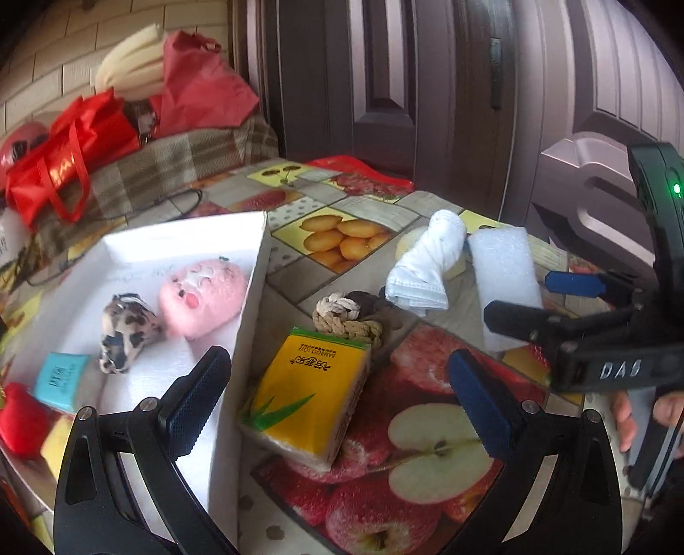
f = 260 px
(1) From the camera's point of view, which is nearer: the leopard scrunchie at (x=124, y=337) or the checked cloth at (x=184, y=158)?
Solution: The leopard scrunchie, by the look of it.
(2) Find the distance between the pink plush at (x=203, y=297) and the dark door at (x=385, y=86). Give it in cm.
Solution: The distance is about 69.4 cm.
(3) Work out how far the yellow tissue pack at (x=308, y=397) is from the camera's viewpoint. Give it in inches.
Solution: 4.7 in, roughly.
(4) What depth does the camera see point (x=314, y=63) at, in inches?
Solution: About 23.6 in from the camera.
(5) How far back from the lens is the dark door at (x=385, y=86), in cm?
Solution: Somewhere near 55.4 cm.
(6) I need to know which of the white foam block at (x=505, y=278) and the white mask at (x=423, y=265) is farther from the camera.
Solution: the white mask
